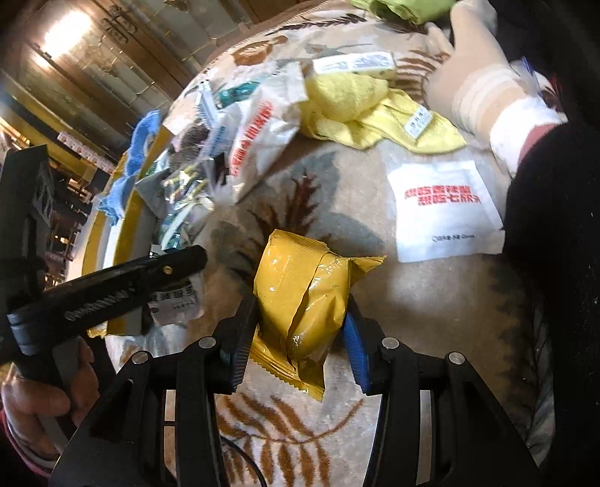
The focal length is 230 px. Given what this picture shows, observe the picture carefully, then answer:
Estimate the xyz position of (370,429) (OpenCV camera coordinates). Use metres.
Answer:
(0.046, 0.118, 0.107)

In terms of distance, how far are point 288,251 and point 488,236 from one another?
0.12 m

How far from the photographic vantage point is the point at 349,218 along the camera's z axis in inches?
6.32

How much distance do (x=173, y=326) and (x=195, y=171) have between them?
15.6 centimetres

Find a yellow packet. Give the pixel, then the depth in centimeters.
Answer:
(300, 296), 9.8 centimeters

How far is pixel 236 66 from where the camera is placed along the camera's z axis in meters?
0.32

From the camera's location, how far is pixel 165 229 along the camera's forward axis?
0.729ft

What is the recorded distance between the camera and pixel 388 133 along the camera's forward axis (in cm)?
15.7

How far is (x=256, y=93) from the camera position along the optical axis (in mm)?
146

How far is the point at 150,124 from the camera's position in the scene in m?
0.25

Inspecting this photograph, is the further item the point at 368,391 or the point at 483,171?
the point at 483,171

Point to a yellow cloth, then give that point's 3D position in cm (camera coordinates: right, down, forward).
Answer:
(375,112), at (6.5, -11.0, 16.3)

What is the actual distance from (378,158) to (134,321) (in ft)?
0.95

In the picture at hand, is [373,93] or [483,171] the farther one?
[373,93]

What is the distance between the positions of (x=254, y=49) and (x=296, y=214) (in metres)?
0.39

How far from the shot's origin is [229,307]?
0.562 feet

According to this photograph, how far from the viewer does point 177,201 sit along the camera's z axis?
0.709ft

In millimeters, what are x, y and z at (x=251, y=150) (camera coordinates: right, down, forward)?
(-37, -76, 173)

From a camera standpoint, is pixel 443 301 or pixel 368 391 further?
pixel 443 301

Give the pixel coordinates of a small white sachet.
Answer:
(443, 214)
